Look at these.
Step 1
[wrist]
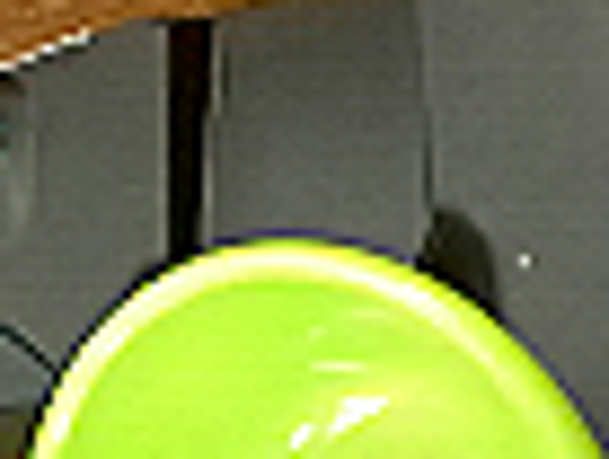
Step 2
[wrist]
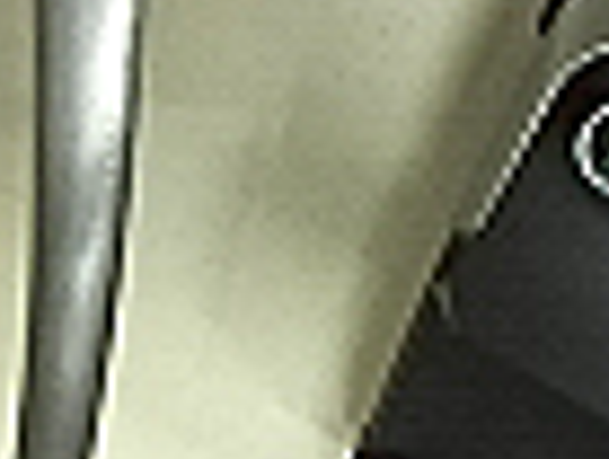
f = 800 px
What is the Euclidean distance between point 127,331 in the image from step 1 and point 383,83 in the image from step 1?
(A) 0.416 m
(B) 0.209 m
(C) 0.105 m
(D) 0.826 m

(A)

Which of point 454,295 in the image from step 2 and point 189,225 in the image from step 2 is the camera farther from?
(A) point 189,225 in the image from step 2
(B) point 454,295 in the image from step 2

(A)

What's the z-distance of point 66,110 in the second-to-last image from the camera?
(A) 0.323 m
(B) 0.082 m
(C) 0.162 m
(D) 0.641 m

(D)

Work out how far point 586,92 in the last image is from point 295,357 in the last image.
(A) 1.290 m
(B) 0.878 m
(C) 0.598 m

(C)

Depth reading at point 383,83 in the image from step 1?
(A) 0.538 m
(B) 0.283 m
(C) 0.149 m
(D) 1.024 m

(A)

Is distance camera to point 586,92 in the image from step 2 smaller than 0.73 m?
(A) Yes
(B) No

(A)

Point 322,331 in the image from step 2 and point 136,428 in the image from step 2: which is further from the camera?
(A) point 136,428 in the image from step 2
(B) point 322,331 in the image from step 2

(A)

